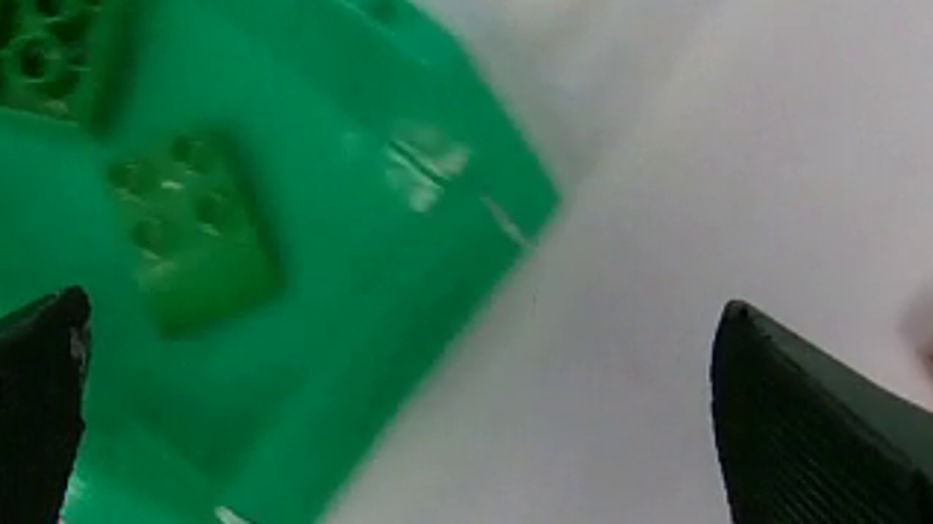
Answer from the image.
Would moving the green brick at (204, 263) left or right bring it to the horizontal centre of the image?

right

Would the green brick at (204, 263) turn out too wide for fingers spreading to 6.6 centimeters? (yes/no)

no

